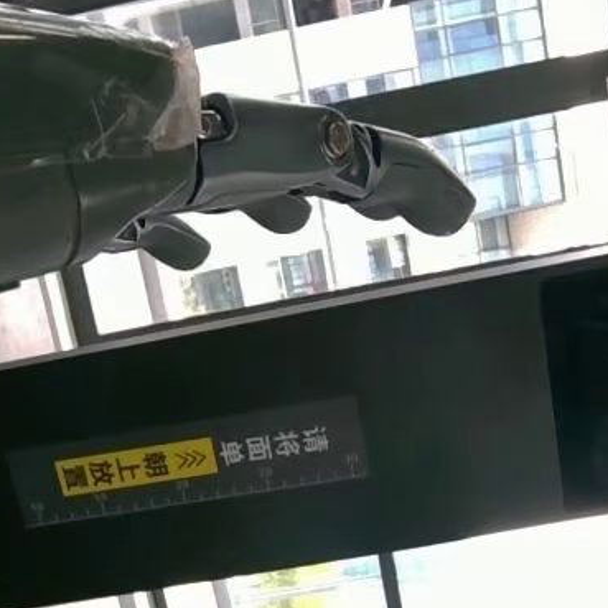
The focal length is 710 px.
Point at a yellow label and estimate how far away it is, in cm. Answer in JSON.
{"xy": [172, 462], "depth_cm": 35.8}
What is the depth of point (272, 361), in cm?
34.6
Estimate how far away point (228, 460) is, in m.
0.36
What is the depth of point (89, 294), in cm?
204.9
